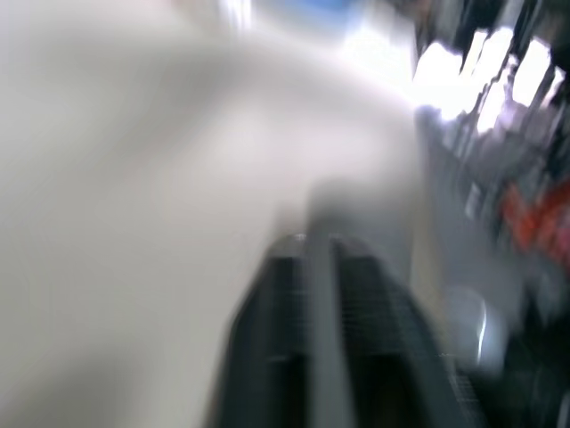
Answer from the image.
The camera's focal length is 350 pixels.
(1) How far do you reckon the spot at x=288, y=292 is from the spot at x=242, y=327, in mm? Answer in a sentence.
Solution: From the spot at x=288, y=292 to the spot at x=242, y=327 it is 11 mm.
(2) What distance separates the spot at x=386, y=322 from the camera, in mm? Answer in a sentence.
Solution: The range from the camera to the spot at x=386, y=322 is 63 mm.
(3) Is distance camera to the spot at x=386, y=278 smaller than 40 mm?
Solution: Nope.
